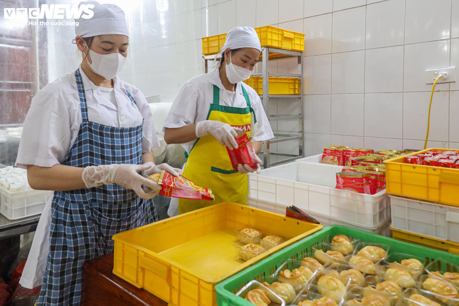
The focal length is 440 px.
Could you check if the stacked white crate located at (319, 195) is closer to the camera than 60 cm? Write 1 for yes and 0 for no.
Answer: 0
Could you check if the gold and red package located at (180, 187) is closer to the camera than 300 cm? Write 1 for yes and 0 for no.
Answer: 1
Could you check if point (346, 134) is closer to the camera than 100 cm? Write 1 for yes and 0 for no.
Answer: 0
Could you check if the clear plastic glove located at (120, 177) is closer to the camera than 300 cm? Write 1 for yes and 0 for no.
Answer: 1
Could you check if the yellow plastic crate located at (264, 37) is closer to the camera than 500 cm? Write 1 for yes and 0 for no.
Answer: 1
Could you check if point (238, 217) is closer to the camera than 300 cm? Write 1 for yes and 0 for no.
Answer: 1
